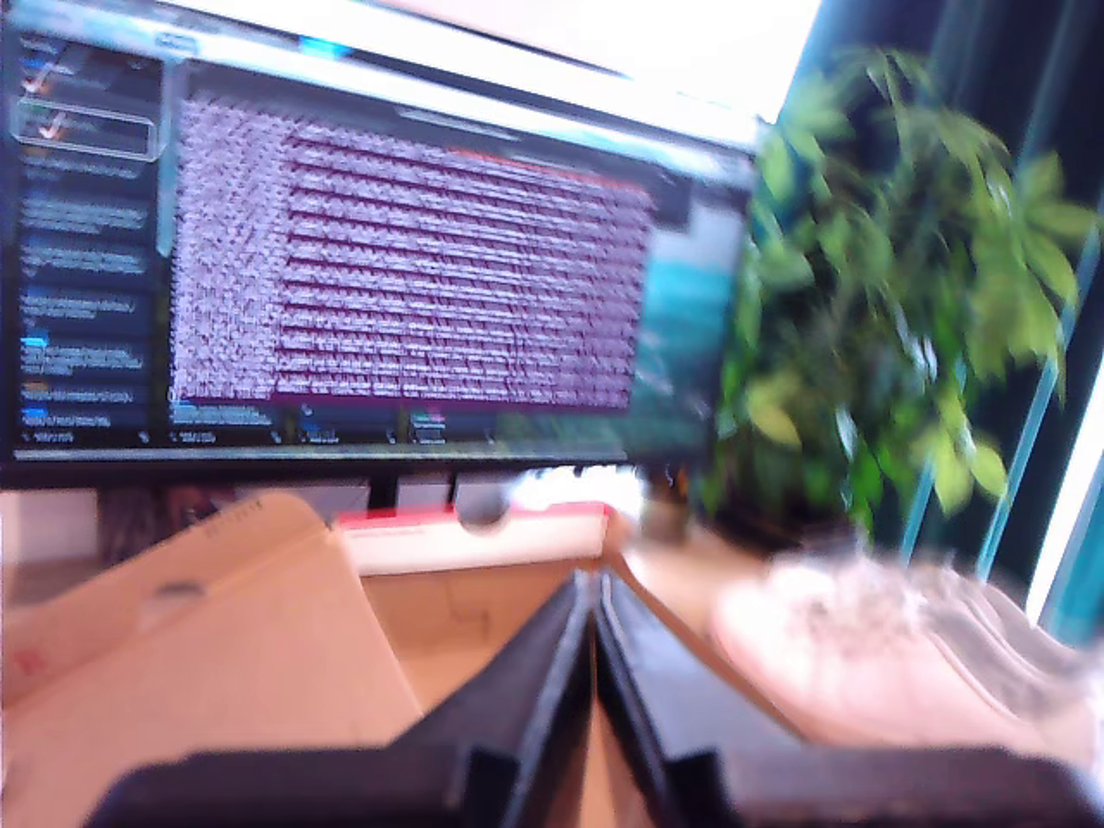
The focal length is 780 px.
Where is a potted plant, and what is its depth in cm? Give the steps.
Location: (906, 271)
Endpoints: (864, 525), (944, 107)
Span in the image = sqrt((944 - 864)**2 + (525 - 107)**2) = 426 px
Physical span ~ 44.7 cm
Depth = focal length * physical span / span in the image = 780 * 44.7 / 426 = 81.8 cm
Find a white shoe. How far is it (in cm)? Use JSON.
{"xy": [846, 677], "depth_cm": 61.1}
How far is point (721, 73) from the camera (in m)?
0.703
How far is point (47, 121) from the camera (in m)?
0.436
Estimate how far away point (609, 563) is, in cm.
60.8
